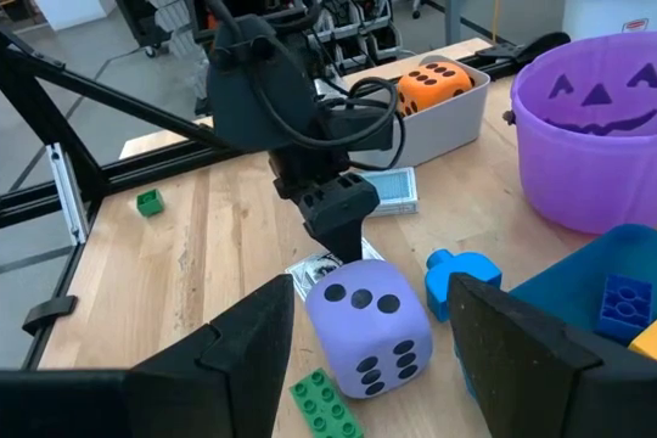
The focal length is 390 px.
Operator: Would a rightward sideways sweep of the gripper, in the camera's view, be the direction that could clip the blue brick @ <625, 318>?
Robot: yes
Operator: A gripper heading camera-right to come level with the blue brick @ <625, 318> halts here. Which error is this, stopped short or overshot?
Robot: stopped short
